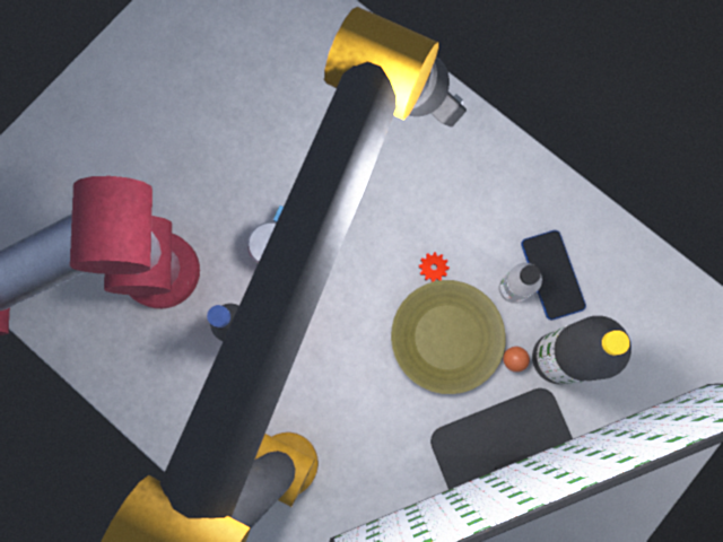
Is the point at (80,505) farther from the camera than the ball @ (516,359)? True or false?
True
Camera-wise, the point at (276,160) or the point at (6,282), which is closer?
The point at (6,282)
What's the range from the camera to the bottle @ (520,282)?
Roughly 1.18 metres
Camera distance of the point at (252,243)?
Roughly 1.20 metres
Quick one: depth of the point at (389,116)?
Roughly 0.69 metres
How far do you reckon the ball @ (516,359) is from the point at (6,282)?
Roughly 0.77 metres
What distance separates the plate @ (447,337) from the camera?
Roughly 1.28 metres
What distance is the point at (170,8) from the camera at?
Roughly 1.39 metres
